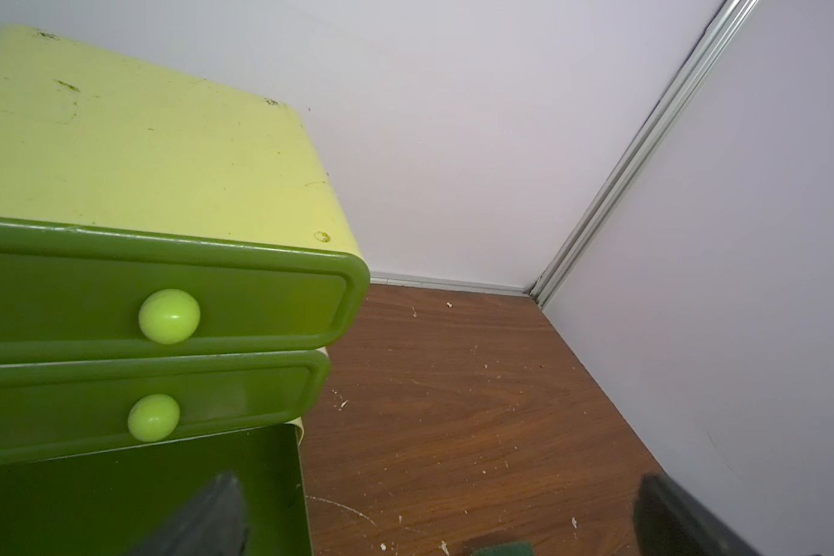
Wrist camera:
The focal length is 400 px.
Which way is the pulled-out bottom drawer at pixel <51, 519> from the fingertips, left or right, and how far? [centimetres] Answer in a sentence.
The left-right offset of the pulled-out bottom drawer at pixel <51, 519> with respect to the end effector is 23.2 cm to the left.
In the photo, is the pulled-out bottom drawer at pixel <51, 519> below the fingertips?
Yes.
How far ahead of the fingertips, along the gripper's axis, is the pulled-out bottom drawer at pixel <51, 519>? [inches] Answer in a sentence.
Along the gripper's pointing direction, the pulled-out bottom drawer at pixel <51, 519> lies ahead of the fingertips by 3.3 in.
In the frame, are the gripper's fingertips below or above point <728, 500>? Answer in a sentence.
In the frame, the gripper's fingertips are above point <728, 500>.
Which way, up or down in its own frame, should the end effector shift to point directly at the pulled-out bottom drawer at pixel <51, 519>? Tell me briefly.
You'd move down.
